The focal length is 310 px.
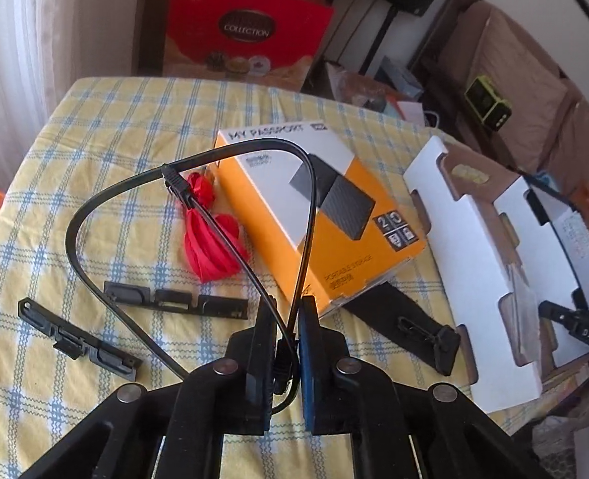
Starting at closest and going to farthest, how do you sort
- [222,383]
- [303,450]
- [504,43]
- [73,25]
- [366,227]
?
[222,383], [303,450], [366,227], [73,25], [504,43]

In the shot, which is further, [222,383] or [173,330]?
[173,330]

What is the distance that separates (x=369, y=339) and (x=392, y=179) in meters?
0.181

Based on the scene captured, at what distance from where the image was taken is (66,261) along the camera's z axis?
0.159 metres

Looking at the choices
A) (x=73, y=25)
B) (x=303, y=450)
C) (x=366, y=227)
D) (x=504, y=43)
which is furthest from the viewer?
(x=504, y=43)

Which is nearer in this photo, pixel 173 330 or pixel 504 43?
pixel 173 330

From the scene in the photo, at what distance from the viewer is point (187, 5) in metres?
0.434

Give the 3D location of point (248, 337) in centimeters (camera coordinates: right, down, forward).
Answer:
(-1.5, 3.2, 9.6)

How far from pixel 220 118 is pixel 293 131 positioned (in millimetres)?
89

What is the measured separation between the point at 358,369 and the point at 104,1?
1.656ft

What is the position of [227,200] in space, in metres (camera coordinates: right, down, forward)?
(-0.049, -0.028, 0.223)

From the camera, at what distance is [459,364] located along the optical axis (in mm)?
210

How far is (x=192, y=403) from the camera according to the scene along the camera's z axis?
0.064 m

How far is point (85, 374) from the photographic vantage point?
0.131 m

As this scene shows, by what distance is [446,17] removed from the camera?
0.820 metres

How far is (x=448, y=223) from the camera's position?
0.256 metres

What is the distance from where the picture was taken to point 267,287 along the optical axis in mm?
196

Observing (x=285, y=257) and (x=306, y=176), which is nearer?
(x=285, y=257)

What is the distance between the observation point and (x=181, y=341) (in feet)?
0.527

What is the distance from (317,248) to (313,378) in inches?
4.04

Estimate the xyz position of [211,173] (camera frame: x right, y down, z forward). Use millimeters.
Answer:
(-61, -48, 221)

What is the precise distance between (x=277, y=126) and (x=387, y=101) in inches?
25.09

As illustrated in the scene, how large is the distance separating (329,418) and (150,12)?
75.0 centimetres
